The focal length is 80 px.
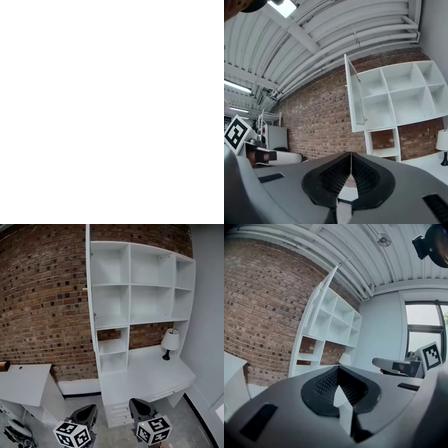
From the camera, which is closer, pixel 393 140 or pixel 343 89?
pixel 393 140

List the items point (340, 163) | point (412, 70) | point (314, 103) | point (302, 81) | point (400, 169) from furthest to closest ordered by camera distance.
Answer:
point (302, 81), point (314, 103), point (412, 70), point (340, 163), point (400, 169)

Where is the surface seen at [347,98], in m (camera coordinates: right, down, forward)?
(0.168, -0.221, 1.168)

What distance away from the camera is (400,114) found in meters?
0.66

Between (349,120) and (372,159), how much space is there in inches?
39.52

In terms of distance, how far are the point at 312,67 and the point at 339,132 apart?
1336mm

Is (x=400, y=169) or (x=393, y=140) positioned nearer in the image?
(x=400, y=169)

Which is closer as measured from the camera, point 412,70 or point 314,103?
point 412,70

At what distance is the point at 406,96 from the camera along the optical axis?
2.003ft

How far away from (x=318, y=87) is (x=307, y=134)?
100.4 centimetres

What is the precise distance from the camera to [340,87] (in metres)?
1.27

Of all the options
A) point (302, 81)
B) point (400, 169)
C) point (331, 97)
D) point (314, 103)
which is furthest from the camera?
point (302, 81)

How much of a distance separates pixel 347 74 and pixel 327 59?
1.01 metres

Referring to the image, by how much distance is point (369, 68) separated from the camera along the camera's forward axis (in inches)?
41.74

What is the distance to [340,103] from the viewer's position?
1.22 m

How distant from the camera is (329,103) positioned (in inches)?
52.86

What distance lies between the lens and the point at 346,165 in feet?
0.31

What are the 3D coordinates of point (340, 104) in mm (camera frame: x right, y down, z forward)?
(70, -121, 1212)

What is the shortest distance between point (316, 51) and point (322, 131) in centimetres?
146.9

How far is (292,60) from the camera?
5.184ft

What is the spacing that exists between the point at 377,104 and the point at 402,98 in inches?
12.32

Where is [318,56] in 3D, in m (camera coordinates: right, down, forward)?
(-0.332, -0.942, 1.172)
